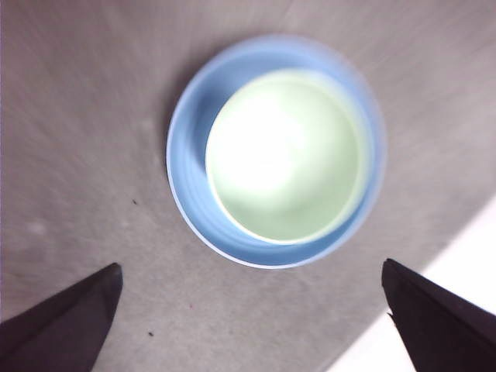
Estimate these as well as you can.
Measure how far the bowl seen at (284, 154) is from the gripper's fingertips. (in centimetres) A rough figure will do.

23

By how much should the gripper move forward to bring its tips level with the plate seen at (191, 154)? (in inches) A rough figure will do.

8

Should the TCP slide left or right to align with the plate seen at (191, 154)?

left

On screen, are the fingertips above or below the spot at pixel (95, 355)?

above

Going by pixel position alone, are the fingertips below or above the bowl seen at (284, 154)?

below

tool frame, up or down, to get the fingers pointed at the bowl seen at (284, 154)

down

